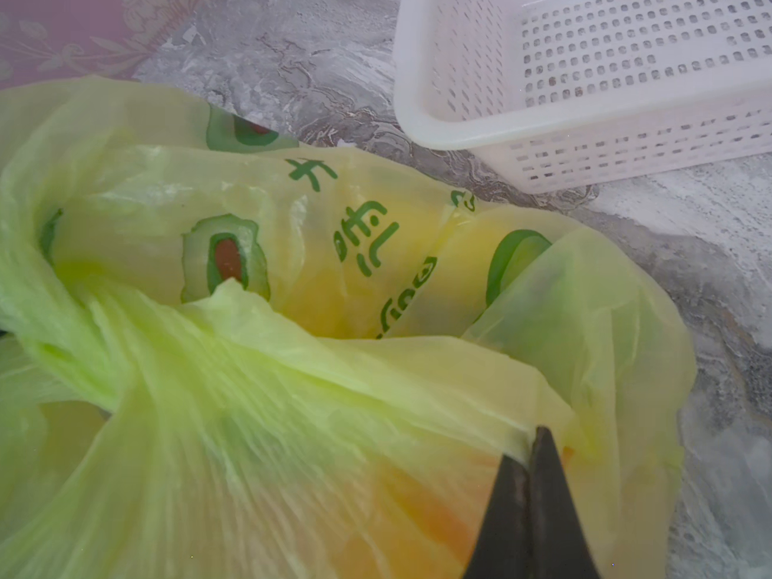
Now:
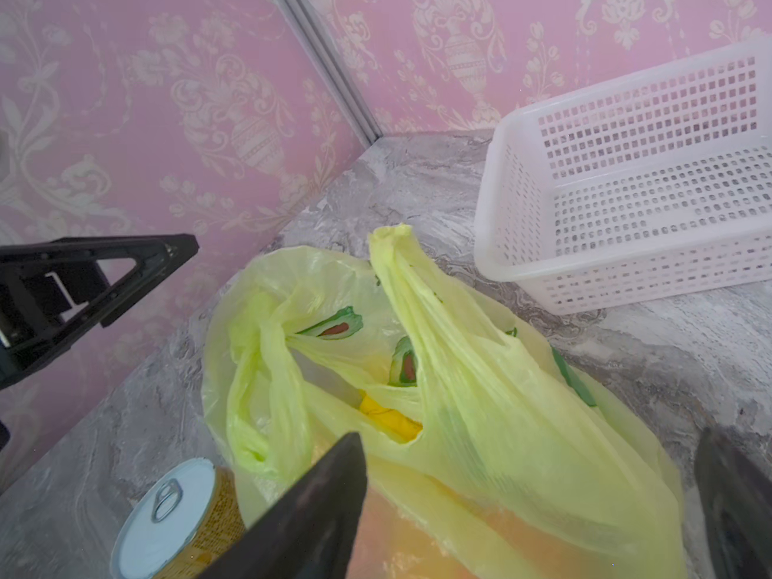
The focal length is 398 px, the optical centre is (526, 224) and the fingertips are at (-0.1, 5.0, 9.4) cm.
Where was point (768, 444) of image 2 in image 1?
out of view
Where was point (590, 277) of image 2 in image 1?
[575, 143]
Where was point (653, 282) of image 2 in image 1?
[665, 148]
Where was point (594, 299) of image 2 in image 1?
[583, 172]
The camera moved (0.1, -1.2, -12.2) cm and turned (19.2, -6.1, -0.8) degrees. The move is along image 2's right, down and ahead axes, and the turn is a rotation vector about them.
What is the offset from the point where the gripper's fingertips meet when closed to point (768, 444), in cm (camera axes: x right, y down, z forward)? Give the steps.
Same point in image 1: out of view, so can't triangulate
Estimated depth ≈ 26.4 cm
Right of the camera ≈ 16.1 cm
Down from the camera ≈ 13.7 cm
Offset = (right, down, depth) - fingertips = (16.1, 13.7, 26.4) - (-0.1, 5.0, 9.4) = (16.2, 8.7, 17.0) cm
Between the fingers? no
